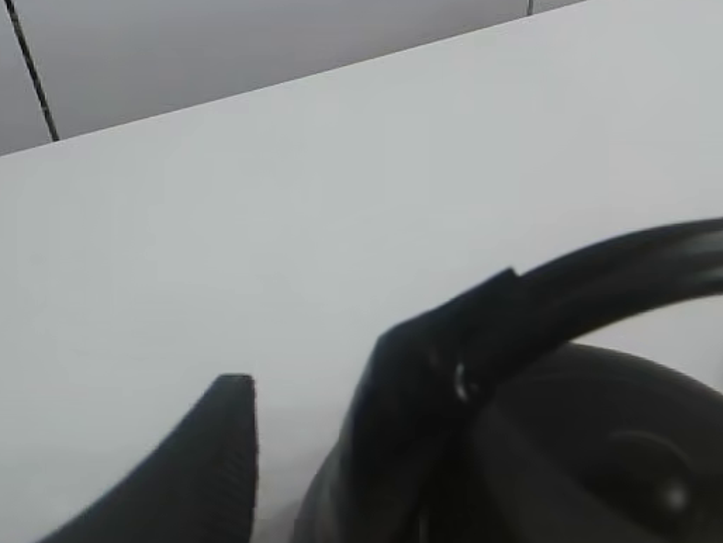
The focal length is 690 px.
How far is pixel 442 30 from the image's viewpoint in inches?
21.46

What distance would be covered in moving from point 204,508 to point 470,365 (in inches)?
1.38

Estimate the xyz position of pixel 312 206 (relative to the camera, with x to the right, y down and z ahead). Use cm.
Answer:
(-2.5, -3.4, 35.4)

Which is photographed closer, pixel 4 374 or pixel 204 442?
pixel 204 442

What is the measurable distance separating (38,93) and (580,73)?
34.1 centimetres

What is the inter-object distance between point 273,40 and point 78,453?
0.326 meters

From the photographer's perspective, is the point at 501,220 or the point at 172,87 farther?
the point at 172,87

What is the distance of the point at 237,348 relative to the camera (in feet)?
0.948

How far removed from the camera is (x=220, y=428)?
0.095m

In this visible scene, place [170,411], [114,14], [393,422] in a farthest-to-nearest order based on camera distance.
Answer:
[114,14], [170,411], [393,422]

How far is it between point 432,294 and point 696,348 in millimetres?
104

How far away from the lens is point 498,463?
8.8cm

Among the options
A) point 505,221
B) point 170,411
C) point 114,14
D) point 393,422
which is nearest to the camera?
point 393,422

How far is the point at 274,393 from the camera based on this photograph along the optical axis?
0.892 ft

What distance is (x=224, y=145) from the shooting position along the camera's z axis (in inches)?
15.69

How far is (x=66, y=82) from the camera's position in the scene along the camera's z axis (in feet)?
1.425

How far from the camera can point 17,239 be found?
34.5cm

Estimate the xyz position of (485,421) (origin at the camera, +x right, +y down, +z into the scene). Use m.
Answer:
(0.017, 0.020, 0.096)

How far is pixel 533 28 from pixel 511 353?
44.9 centimetres

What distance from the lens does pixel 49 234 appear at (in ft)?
1.142

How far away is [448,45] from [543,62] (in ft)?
0.215

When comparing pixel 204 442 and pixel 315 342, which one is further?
pixel 315 342

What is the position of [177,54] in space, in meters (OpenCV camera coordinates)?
(-0.123, -0.146, 0.458)
